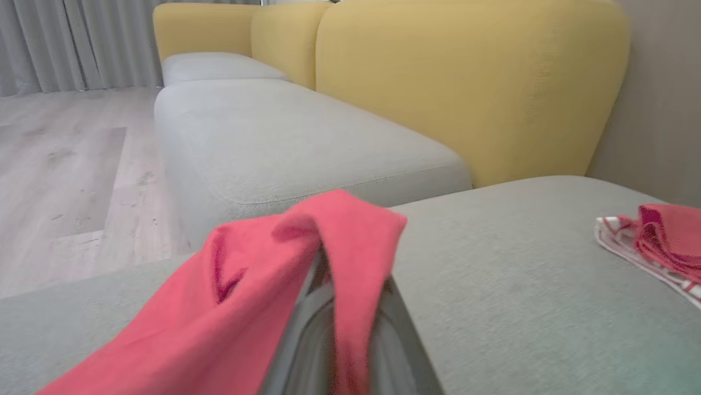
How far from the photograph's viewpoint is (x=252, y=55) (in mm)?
2505

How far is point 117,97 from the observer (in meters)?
2.630

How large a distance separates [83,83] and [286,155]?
322.4 centimetres

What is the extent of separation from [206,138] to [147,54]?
292.5cm

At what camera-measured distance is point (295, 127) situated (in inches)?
30.05

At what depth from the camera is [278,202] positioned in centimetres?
53.2

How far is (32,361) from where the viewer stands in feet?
0.690

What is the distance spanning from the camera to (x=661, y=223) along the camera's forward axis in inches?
12.46

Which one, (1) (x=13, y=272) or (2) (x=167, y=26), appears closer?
(1) (x=13, y=272)

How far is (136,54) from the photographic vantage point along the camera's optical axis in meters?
2.949

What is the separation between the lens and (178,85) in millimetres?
1237

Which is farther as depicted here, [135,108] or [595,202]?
[135,108]

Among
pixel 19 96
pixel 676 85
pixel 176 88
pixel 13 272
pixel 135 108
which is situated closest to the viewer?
pixel 676 85

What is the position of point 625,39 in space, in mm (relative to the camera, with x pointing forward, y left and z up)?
(696, -567, 327)

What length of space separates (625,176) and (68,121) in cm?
270.3

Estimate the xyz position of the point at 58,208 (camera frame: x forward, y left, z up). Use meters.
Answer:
(1.103, 0.984, -0.035)

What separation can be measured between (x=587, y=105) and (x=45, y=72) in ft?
12.032

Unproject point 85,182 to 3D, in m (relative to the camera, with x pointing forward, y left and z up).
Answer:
(1.289, 1.035, 0.059)

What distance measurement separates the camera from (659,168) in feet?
2.419

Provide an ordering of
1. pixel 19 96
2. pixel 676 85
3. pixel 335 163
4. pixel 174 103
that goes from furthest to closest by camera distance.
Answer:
pixel 19 96 → pixel 174 103 → pixel 676 85 → pixel 335 163

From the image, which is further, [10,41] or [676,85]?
[10,41]

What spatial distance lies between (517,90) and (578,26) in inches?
5.85

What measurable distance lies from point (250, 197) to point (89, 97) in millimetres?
2929
